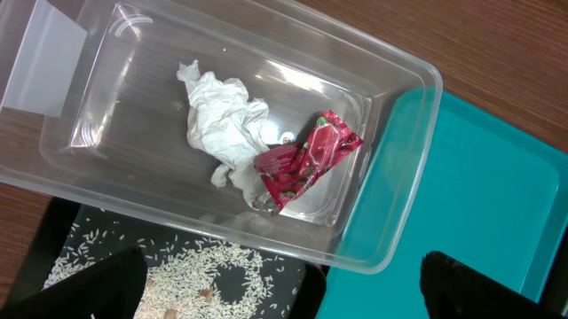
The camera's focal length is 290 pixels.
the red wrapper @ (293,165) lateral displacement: 8 mm right.
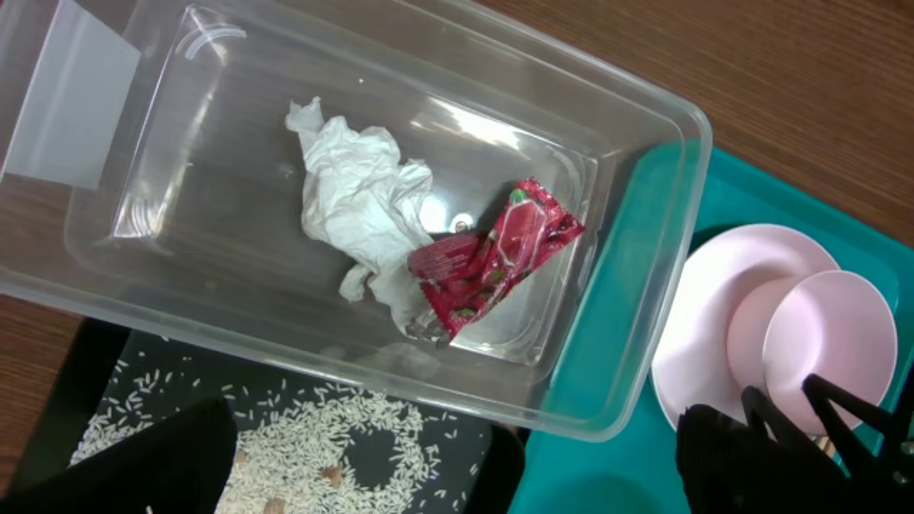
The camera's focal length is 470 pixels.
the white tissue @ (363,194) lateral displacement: 53 mm left.
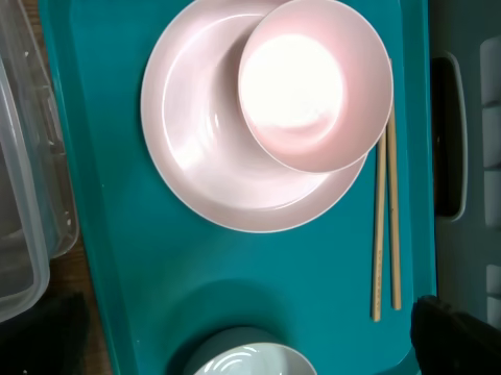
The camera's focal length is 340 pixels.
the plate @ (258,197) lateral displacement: 6 mm right.
